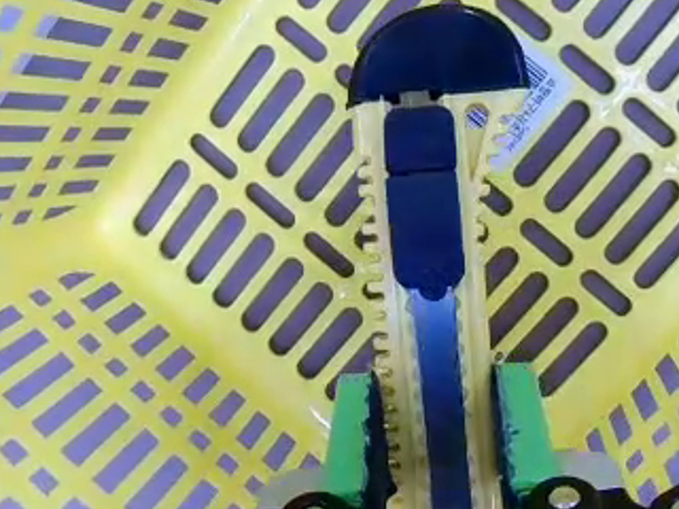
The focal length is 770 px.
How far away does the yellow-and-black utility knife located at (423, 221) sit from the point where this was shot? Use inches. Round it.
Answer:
~5 inches.
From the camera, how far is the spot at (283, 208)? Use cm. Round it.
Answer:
~28 centimetres.
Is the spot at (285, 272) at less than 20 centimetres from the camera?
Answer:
No.
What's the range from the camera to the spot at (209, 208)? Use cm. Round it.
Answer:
~28 centimetres.
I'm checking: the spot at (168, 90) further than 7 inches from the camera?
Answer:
Yes.
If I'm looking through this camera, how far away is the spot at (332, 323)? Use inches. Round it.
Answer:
~11 inches.
